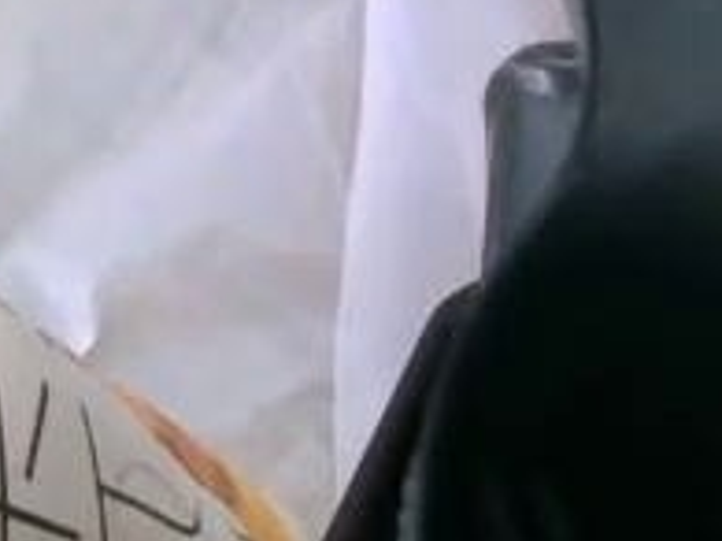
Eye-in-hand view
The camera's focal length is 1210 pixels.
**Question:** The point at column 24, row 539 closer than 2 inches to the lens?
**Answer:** No

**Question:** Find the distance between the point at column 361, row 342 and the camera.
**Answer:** 7.4 inches

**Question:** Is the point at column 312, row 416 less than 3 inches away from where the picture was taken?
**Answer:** No

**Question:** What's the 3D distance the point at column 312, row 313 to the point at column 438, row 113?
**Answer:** 1.5 inches

